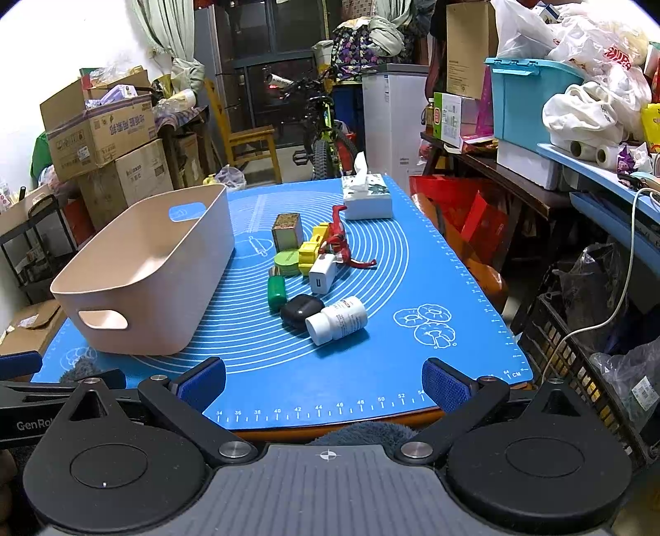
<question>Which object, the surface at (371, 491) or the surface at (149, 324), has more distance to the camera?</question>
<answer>The surface at (149, 324).</answer>
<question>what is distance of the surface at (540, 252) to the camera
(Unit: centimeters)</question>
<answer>82.6 cm.</answer>
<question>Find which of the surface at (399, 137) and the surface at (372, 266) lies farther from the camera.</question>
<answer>The surface at (399, 137).</answer>
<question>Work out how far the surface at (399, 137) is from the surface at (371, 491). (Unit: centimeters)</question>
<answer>175.3 cm.</answer>
